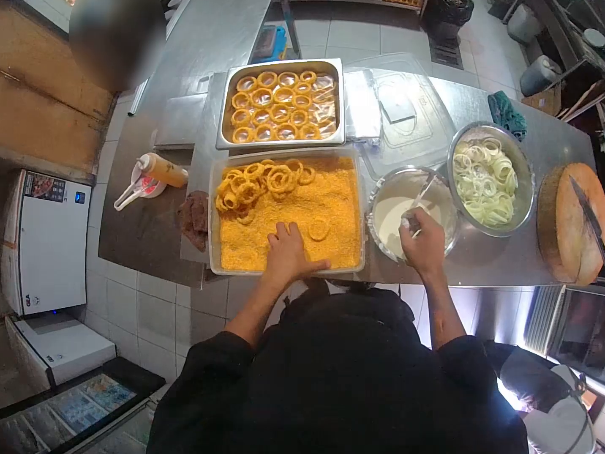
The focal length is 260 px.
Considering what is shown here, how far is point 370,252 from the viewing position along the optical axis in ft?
1.974

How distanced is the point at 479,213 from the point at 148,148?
105.2 centimetres

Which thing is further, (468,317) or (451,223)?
(468,317)

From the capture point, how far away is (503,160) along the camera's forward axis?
516 millimetres

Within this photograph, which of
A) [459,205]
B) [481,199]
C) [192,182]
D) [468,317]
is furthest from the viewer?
[468,317]

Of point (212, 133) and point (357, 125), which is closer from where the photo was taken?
point (357, 125)

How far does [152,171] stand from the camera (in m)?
0.601

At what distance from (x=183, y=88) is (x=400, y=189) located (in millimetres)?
841

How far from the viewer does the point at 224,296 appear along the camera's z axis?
5.031 feet

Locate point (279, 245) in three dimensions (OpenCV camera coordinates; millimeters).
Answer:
(-48, 37, 533)

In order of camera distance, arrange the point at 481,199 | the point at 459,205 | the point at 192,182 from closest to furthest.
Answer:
1. the point at 459,205
2. the point at 481,199
3. the point at 192,182

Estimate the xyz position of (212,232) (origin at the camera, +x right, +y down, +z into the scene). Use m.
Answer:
(-0.219, 0.013, 0.606)

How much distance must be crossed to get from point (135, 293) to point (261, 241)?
62.56 inches

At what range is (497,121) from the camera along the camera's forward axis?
22.06 inches

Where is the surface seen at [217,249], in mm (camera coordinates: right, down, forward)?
(-214, 57, 626)

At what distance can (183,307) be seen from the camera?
160.5cm

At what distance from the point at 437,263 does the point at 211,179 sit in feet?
1.766

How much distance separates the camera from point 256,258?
0.629 m

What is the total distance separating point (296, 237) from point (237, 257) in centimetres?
18.4

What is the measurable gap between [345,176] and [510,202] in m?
0.448

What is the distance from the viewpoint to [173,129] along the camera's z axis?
744 mm

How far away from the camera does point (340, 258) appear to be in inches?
22.81

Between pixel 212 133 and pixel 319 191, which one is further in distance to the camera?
pixel 212 133
